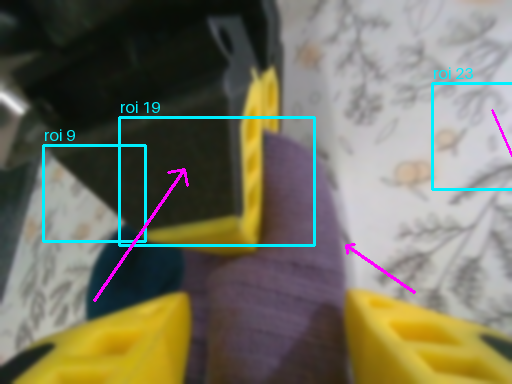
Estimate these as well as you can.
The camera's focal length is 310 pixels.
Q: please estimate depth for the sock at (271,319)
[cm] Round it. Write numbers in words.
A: nine centimetres
